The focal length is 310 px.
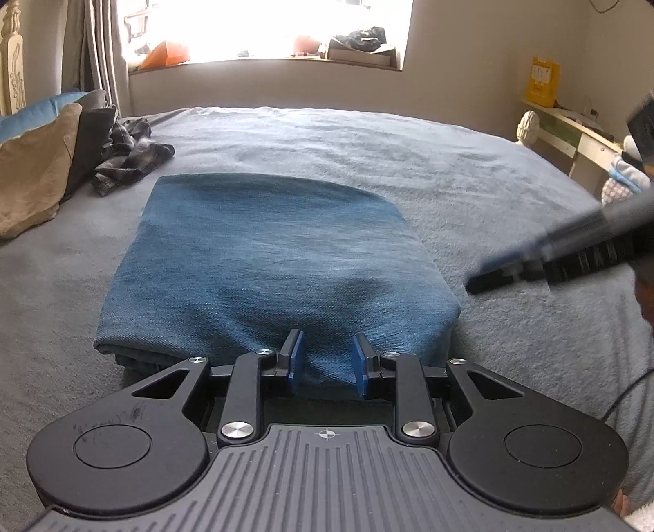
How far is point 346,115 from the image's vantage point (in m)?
0.734

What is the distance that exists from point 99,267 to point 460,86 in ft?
5.585

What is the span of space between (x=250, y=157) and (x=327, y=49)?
1.292 metres

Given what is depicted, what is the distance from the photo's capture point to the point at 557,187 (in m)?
0.546

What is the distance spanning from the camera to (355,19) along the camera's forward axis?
5.174 feet

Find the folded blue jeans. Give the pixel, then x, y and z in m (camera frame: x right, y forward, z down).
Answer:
(270,261), at (-0.037, 0.193, -0.005)

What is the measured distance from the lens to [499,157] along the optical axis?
1.994 feet

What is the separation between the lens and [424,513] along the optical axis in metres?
0.039

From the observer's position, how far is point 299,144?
1.634 ft

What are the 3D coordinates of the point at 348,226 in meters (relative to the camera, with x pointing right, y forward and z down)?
(0.016, 0.247, -0.035)

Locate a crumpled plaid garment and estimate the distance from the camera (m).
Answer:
[131,157], 0.399 m

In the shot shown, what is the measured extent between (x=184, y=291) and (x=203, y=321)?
23 millimetres

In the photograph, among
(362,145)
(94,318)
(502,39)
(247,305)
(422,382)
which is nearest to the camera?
(422,382)

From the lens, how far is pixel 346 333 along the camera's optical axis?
16.8cm

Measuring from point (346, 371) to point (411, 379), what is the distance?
0.074 m

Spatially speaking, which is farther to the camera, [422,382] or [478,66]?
[478,66]

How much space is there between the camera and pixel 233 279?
6.84 inches

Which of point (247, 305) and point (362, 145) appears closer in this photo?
point (247, 305)

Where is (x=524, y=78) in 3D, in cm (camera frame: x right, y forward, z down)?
(111.6, 122.0, -108.3)

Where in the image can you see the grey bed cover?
[470,171]
